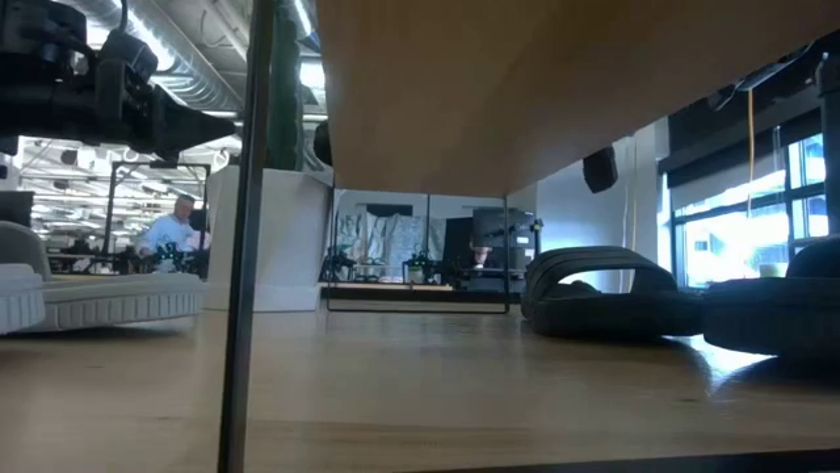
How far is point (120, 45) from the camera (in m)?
0.426
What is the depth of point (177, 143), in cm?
45.3
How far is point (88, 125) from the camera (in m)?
0.418
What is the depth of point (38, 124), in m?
0.411
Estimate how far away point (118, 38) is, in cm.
42.6
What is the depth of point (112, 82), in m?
0.362
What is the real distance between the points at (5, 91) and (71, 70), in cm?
6.6
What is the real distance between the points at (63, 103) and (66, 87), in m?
0.018
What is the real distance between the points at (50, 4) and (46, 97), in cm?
9.6
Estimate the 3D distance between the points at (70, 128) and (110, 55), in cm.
10.1
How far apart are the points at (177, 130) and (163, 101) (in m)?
0.030
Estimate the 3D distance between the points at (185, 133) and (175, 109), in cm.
2.5
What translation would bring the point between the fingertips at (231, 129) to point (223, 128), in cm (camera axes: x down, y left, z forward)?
0.1, 0.5, -0.8
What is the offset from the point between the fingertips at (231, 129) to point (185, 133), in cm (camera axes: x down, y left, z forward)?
1.1, 3.6, -2.7
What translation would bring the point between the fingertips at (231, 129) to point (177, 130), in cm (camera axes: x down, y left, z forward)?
0.9, 4.2, -3.1
